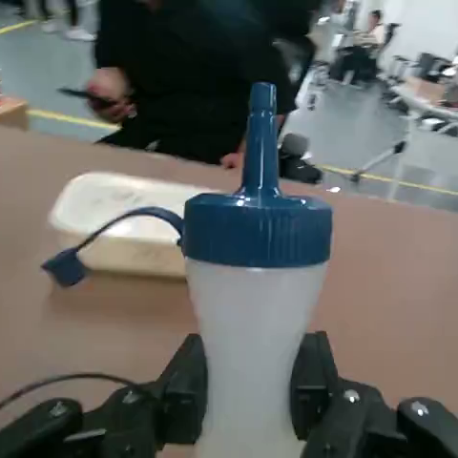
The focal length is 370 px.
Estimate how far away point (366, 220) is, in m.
0.688
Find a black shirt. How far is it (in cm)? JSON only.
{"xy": [193, 57], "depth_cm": 96.8}
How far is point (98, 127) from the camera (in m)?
2.548
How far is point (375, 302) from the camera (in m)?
0.495
